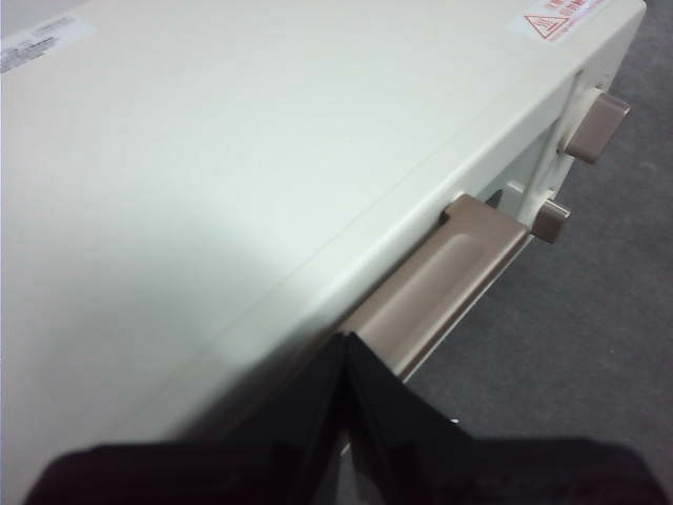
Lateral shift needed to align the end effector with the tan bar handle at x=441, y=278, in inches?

1.2 to the right

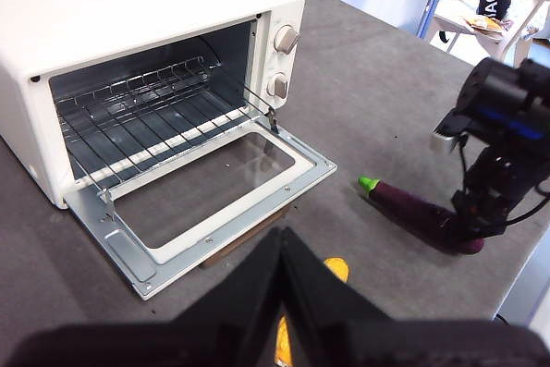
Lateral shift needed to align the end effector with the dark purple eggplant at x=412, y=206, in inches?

6.6 to the right

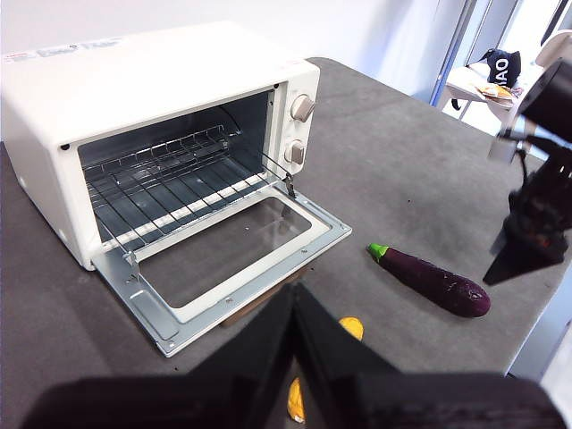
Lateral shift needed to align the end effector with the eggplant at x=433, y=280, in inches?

7.2 to the right

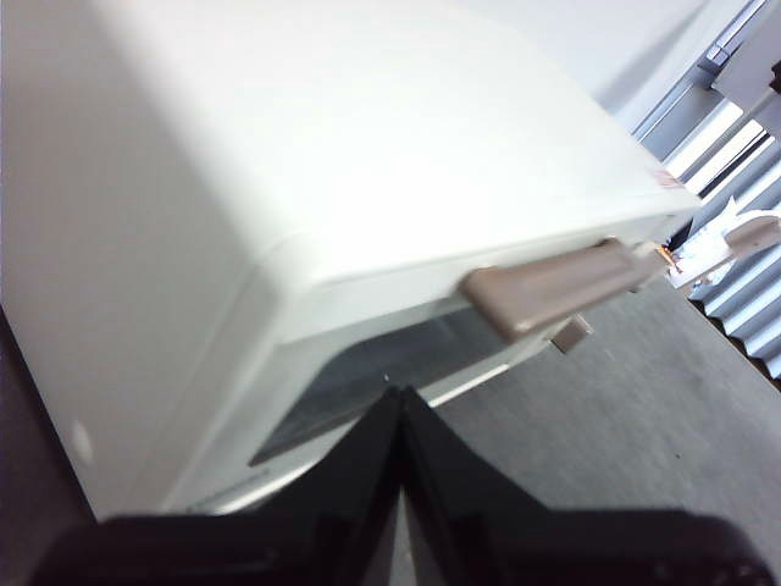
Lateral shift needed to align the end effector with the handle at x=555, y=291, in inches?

2.3 to the right

